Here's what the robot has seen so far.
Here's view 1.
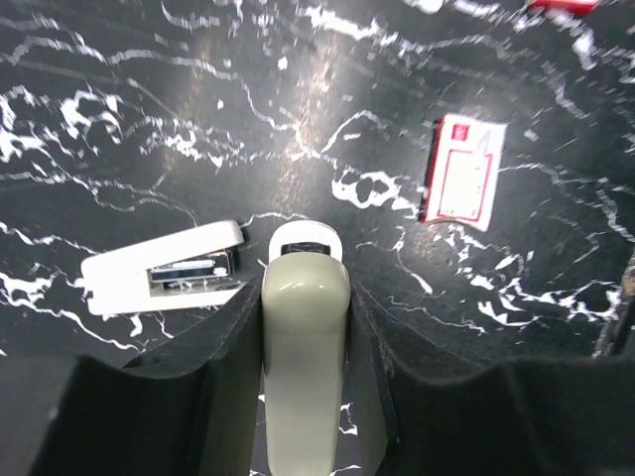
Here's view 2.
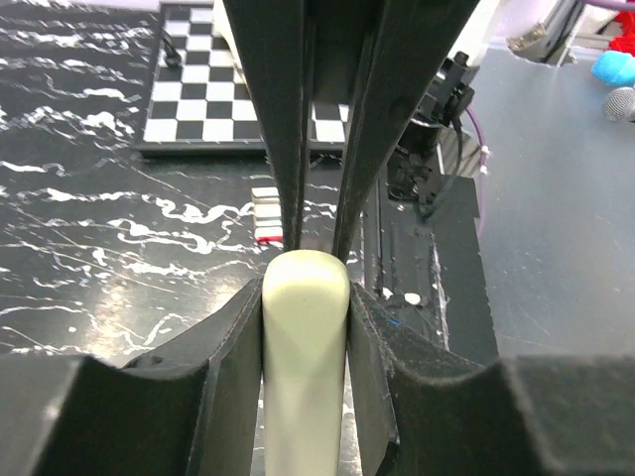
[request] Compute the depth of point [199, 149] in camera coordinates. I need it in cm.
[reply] 47.6 cm
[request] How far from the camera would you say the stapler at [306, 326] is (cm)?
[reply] 12.1 cm
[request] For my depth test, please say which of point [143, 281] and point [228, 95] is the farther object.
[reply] point [228, 95]
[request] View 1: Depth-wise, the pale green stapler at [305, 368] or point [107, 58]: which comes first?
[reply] the pale green stapler at [305, 368]
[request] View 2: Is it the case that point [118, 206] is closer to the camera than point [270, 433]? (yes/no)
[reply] no
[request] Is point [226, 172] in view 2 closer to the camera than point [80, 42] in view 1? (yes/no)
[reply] no
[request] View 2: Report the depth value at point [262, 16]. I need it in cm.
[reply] 9.6 cm
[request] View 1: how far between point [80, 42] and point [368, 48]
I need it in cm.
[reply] 19.1 cm
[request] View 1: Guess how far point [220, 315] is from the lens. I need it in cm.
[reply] 10.3 cm
